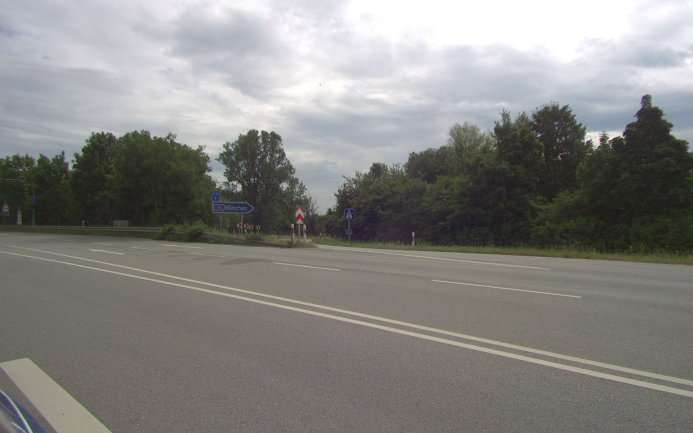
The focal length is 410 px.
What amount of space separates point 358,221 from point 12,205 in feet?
151

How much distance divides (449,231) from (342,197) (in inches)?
970

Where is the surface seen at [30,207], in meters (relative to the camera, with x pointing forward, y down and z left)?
(50.71, -1.09, 38.69)

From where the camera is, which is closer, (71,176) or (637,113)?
(637,113)

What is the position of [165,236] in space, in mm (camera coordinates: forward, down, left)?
(27477, 1275, 12055)

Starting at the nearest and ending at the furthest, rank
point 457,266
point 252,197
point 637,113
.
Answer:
point 457,266, point 637,113, point 252,197

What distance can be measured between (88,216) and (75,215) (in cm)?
363

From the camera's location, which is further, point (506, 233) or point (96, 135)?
point (96, 135)

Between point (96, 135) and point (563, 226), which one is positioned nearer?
point (563, 226)

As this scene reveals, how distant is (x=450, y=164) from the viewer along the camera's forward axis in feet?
154

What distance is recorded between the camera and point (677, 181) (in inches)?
821

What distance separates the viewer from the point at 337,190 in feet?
176

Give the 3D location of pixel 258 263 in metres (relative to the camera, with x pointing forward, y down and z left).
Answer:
(13.25, 1.48, 2.81)

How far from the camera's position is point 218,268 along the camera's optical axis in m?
12.1

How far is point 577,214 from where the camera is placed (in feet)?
78.4

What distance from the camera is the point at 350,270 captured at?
11.4 meters

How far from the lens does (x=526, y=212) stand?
2742 cm

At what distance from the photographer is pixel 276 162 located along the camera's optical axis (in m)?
69.7

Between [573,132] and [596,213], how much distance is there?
12.4 meters

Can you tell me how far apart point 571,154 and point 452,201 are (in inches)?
400

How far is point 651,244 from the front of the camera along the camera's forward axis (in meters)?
20.2

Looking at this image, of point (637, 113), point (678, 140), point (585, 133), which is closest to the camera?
point (678, 140)

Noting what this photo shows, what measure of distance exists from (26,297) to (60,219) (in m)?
48.1
